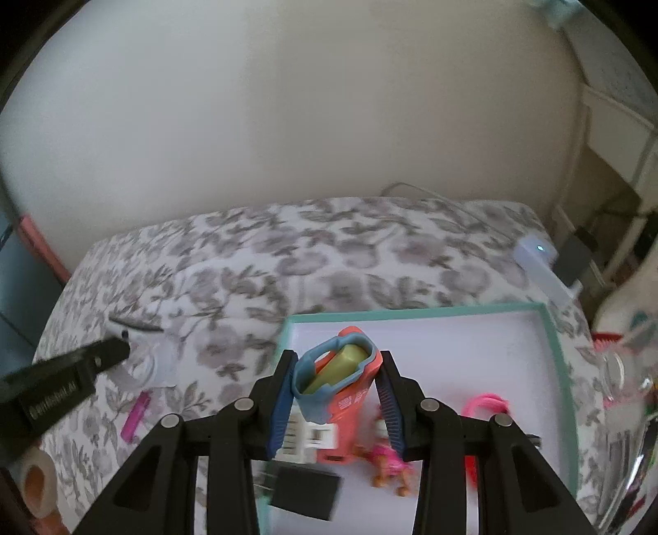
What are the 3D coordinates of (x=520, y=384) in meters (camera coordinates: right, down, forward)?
(0.190, 0.096, 0.194)

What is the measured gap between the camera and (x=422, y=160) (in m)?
0.371

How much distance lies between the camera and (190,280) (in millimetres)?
354

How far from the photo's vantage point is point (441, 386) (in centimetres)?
21.3

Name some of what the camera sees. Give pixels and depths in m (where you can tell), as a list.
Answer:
- orange-and-blue toy (341, 379): 0.098 m
- teal-rimmed tray (555, 350)

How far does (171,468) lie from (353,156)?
445 mm

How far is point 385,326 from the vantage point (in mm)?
254

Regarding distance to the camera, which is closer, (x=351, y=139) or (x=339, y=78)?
(x=339, y=78)

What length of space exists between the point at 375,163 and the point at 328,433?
400 mm

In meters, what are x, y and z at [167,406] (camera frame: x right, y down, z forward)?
(-0.203, 0.142, 0.236)

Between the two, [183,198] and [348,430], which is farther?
[183,198]

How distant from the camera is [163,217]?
0.520 meters

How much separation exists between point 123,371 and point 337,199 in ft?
1.490

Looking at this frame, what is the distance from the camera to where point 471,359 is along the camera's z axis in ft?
0.727

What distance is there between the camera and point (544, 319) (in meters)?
0.209

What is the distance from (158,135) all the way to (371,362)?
1.875 ft

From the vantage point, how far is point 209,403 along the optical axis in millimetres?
237

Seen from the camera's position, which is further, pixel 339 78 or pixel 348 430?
pixel 339 78
